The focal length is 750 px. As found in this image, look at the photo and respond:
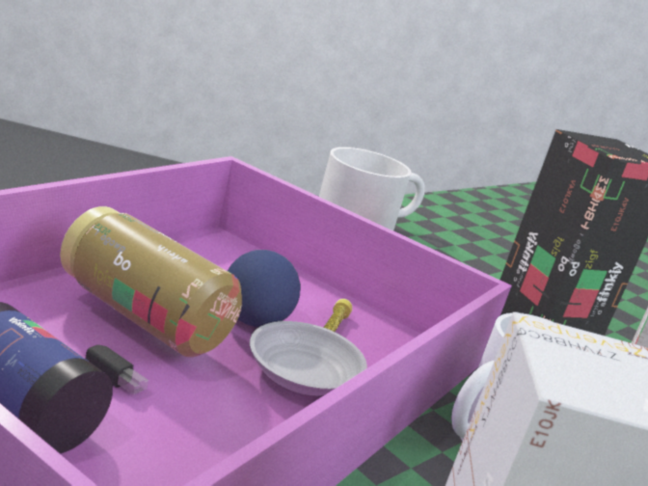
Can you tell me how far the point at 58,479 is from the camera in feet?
0.966

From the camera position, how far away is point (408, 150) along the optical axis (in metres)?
2.801

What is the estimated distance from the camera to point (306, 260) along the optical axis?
2.292ft

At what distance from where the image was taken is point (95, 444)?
41.9 cm

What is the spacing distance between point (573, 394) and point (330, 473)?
20.1 centimetres

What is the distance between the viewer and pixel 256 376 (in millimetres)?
522

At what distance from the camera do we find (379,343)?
0.611m

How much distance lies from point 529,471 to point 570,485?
1.5 centimetres

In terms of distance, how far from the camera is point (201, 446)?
440 millimetres

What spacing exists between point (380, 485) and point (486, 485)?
0.581ft

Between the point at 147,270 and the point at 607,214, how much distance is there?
1.197ft

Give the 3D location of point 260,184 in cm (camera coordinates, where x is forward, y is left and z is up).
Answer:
(71.1, 6.0, 5.6)

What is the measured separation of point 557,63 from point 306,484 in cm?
253.3

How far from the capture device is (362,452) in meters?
0.459

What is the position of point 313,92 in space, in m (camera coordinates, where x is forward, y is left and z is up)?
(2.730, 0.037, 0.551)

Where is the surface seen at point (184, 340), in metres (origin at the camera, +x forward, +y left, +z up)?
(0.480, 0.090, -0.063)

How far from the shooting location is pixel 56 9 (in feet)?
8.679

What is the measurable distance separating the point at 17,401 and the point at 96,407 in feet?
0.144
